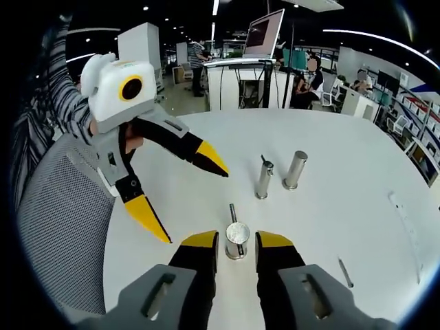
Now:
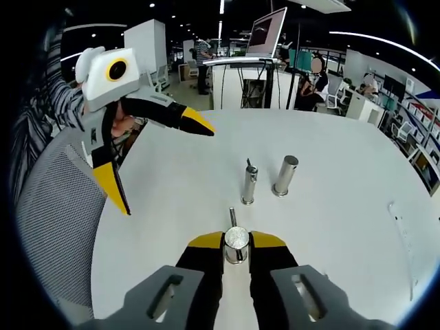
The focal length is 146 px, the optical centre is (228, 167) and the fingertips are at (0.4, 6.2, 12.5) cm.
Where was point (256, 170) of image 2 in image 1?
[271, 164]
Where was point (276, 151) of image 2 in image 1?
[282, 148]
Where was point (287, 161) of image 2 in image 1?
[298, 156]
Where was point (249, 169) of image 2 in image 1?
[266, 164]
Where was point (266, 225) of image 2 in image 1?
[277, 219]
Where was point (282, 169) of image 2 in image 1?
[293, 163]
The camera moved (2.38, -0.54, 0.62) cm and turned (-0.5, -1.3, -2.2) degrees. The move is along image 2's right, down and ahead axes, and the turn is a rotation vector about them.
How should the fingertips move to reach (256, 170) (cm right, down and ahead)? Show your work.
Same point in image 1: (271, 164)
Lens distortion: small
With the camera's turn undone = (271, 164) rotated by (0.5, 1.3, 2.2) degrees = (275, 164)
Shift in x = 275 − 256 = 19 px
Pixels from centre = 275 − 228 = 47 px
Depth = (focal length × move right − pixels from centre × move ahead) ÷ shift = (146 × 2.38 − 47 × 0.62) ÷ 19 = (347.48 − 29.14) ÷ 19 = 318.34 ÷ 19 = 16.8 cm
Right of the camera = (x − centre x) × depth ÷ focal length = (256 − 228) × 16.8 ÷ 146 = 3.2 cm
Down from the camera = (y − centre y) × depth ÷ focal length = (170 − 167) × 16.8 ÷ 146 = 0.3 cm
Offset = (right, down, depth) − fingertips = (3.2, 0.3, 16.8) − (0.4, 6.2, 12.5) = (2.8, -5.9, 4.3) cm
Between the fingers? no
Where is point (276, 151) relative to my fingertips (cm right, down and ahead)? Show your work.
Same point in image 1: (282, 148)
Lens distortion: too large to triangulate
Depth by eye ≈ 28.5 cm
Right of the camera ≈ 9.8 cm
Down from the camera ≈ -3.3 cm
Offset = (right, down, depth) − fingertips = (9.8, -3.3, 28.5) − (0.4, 6.2, 12.5) = (9.4, -9.5, 16.0) cm
Between the fingers? no
